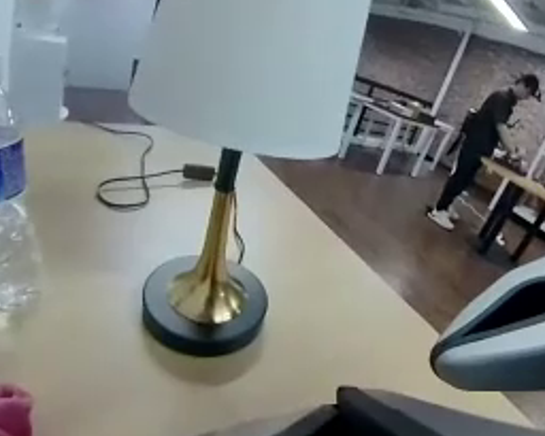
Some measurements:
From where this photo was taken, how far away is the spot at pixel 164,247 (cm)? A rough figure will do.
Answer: 42 cm
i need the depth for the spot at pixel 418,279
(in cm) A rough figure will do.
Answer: 194 cm
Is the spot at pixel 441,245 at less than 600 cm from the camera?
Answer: Yes
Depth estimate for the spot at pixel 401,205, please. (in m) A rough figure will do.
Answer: 2.99 m
